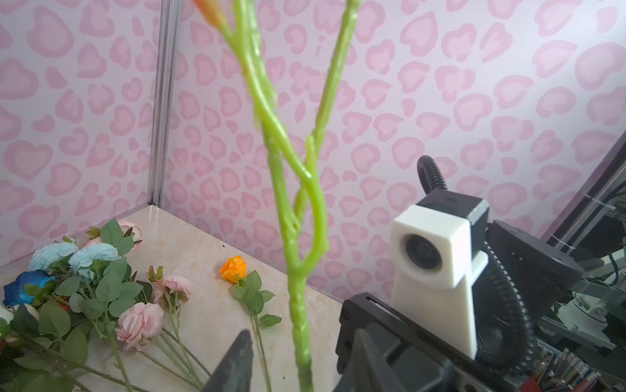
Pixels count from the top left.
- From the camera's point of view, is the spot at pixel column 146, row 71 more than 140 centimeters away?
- No.
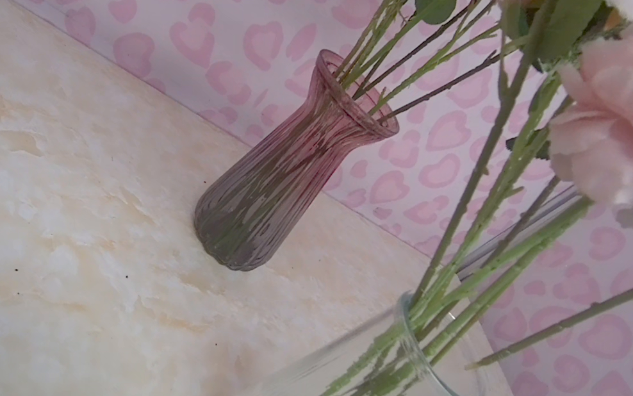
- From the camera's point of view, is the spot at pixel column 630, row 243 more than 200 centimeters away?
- No.
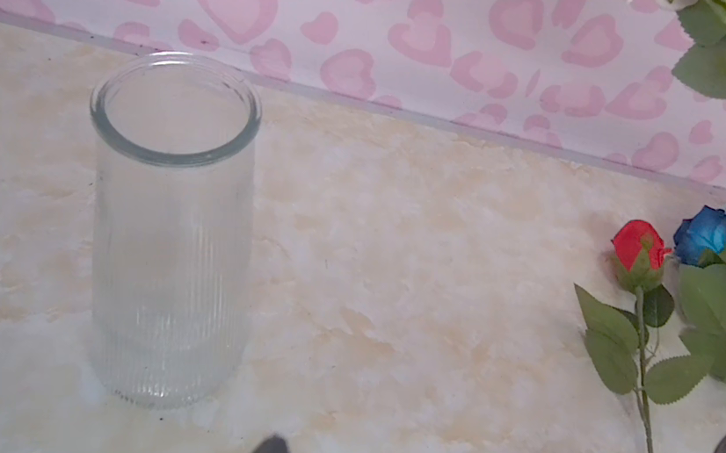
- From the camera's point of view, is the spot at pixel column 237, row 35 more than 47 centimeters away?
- Yes.
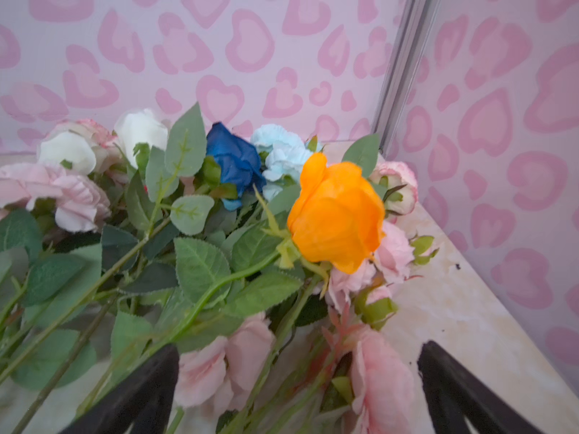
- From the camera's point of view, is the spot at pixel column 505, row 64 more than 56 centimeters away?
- No.
